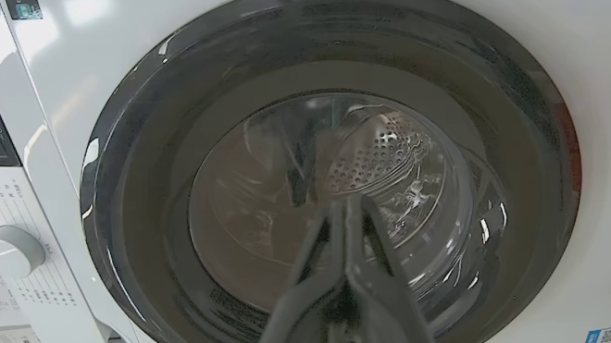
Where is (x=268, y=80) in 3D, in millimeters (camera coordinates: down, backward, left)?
(-77, -387, 32)

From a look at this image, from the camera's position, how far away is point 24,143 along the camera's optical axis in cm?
44.0

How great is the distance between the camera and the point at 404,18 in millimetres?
337

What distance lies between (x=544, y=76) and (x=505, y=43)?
0.157 ft

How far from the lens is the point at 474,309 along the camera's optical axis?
52.9 cm

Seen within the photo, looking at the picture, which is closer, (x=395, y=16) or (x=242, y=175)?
(x=395, y=16)

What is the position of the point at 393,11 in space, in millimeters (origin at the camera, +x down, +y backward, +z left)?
(-122, -334, -67)

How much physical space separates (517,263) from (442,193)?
111mm

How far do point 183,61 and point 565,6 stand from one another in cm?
31.8

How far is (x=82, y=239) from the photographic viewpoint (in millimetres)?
500

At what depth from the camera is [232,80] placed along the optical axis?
383 mm

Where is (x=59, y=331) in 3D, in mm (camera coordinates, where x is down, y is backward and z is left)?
(193, -587, 296)

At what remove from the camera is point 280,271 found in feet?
1.847

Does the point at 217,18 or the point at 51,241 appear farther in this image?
the point at 51,241

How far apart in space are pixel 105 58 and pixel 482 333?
1.643 feet

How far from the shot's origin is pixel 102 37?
377 millimetres

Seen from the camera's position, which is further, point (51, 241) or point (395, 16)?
point (51, 241)

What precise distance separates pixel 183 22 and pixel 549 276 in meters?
0.454

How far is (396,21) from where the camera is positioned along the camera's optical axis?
0.339 m

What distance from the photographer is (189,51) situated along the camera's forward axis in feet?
1.175

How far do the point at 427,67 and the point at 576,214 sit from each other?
0.234m
